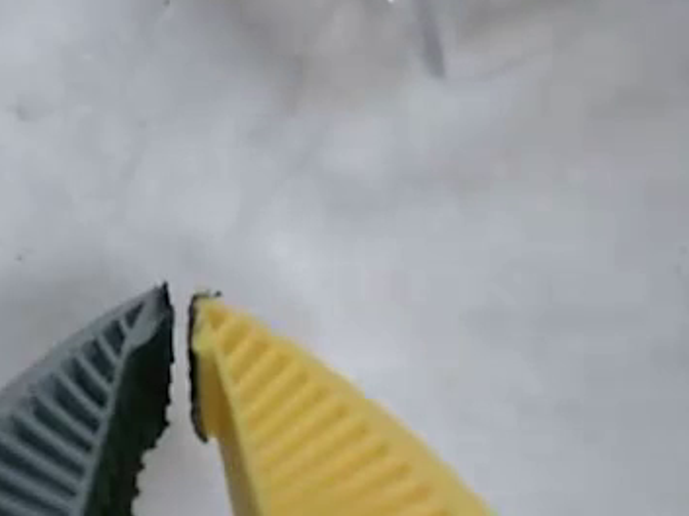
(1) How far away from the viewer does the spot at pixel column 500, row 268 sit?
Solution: 14.4 cm
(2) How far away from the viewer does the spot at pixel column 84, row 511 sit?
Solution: 8.9 cm
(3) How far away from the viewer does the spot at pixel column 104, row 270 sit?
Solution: 14.5 cm
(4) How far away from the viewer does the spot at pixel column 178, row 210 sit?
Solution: 14.4 cm
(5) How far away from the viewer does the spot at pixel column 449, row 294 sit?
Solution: 14.4 cm
